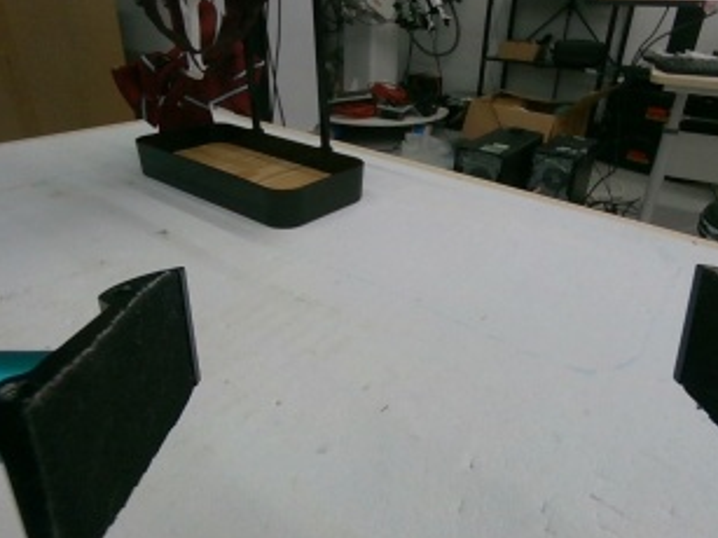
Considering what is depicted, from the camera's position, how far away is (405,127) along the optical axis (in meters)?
2.920

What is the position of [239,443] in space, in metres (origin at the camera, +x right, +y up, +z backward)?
(-0.046, -0.067, -0.198)

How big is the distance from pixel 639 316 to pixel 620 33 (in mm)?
2944

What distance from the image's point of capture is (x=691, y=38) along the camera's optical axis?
144.5 cm

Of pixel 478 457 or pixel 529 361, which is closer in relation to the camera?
pixel 478 457

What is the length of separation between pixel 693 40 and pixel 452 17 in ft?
5.559

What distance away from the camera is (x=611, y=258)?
336 millimetres

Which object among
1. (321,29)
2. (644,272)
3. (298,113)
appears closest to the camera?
(644,272)

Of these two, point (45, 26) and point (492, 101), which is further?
point (492, 101)

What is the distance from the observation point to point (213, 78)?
499mm

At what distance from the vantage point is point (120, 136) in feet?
1.887

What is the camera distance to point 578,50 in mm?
2591

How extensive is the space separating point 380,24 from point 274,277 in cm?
297.3

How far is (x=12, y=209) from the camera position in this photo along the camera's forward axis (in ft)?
1.285

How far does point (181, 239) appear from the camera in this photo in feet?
1.153

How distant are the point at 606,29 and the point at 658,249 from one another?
2885mm

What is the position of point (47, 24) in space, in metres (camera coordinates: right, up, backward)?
(-1.010, 0.796, -1.682)

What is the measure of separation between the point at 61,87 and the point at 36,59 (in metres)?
0.106

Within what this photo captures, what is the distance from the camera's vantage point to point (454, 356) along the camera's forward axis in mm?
244

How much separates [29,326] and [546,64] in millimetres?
3025

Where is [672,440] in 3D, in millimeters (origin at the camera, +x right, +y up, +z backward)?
(127, -69, -199)

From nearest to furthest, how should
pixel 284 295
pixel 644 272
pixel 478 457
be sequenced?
pixel 478 457 → pixel 284 295 → pixel 644 272

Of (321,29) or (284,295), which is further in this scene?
(321,29)
